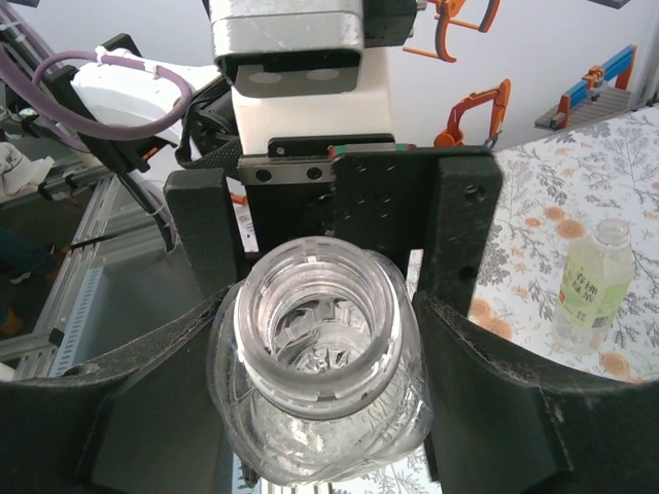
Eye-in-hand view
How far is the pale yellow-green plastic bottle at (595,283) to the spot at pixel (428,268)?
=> It comes to 33.4 centimetres.
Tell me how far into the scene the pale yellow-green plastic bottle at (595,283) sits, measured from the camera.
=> It's 39.9 centimetres away.
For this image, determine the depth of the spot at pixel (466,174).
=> It's about 13.6 centimetres away.
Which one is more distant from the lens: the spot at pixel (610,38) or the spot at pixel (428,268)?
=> The spot at pixel (610,38), it's more distant.
